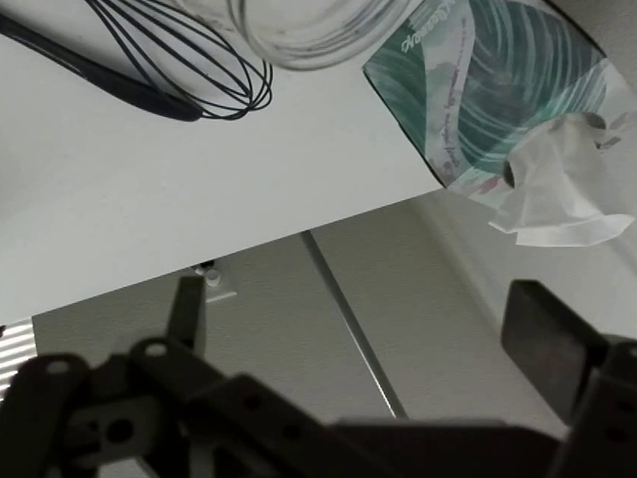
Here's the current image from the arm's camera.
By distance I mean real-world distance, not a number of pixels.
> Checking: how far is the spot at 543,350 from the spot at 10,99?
~0.337 m
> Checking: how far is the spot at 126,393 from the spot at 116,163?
~0.347 m
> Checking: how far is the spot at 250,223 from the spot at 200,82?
~0.205 m
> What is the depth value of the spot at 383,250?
~1.116 m
